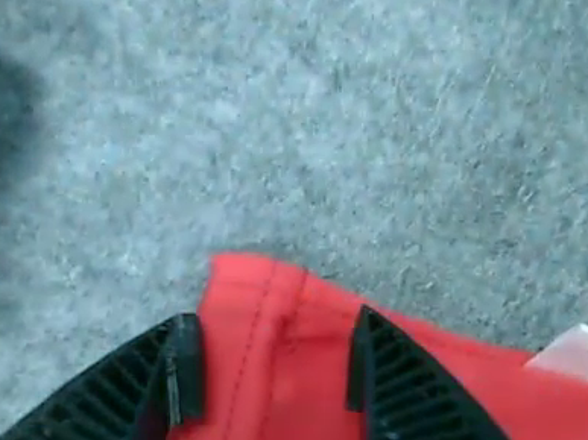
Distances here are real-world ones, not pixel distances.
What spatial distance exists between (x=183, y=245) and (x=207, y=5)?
46 millimetres

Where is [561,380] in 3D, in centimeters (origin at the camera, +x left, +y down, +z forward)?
(-5.1, 3.1, 13.9)

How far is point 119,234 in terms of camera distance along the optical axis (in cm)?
13.3

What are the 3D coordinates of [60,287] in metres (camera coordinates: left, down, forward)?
(0.046, 0.013, 0.131)

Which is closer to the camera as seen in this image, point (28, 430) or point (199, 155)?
point (28, 430)

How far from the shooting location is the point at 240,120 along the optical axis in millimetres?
135

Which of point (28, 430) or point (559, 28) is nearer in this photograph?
point (28, 430)

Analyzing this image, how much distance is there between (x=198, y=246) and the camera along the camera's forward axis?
135mm

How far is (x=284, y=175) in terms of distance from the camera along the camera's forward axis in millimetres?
137

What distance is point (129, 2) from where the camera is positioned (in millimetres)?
128

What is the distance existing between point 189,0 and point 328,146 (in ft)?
0.128

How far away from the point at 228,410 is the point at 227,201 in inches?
1.57

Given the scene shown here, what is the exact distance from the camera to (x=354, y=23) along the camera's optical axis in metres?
0.137

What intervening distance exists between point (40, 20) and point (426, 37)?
0.075 m

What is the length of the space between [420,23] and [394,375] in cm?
7.0

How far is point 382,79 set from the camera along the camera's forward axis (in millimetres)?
139

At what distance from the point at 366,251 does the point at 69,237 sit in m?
0.059

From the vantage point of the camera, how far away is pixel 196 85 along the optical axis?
0.133 m

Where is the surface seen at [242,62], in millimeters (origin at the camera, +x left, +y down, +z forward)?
(10, -31, 134)

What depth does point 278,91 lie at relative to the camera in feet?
0.446
